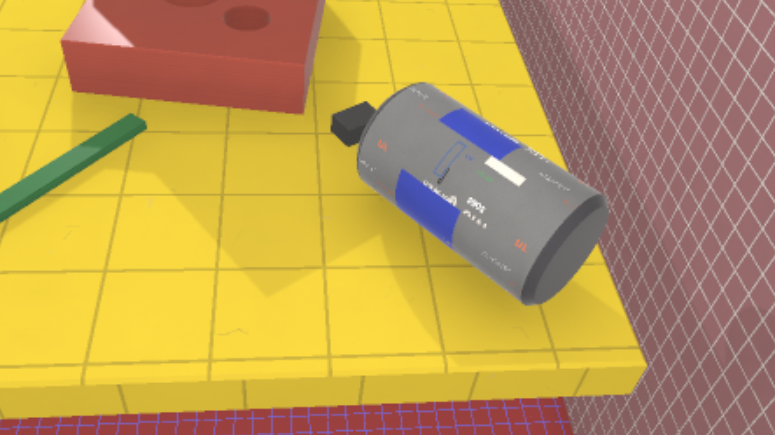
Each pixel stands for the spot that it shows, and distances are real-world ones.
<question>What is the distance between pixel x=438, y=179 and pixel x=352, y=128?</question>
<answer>~0.10 metres.</answer>
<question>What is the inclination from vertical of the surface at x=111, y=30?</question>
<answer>~90 degrees.</answer>
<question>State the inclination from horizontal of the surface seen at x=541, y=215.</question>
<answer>~31 degrees.</answer>
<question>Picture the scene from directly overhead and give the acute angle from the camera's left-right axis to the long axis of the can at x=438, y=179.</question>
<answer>~45 degrees.</answer>
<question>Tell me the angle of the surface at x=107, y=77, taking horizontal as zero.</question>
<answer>~90 degrees.</answer>
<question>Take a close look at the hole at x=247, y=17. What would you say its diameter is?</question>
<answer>~0.03 metres.</answer>
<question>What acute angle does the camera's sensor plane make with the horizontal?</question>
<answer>~45 degrees.</answer>
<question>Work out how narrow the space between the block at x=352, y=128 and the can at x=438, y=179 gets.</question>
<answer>~0.03 metres.</answer>
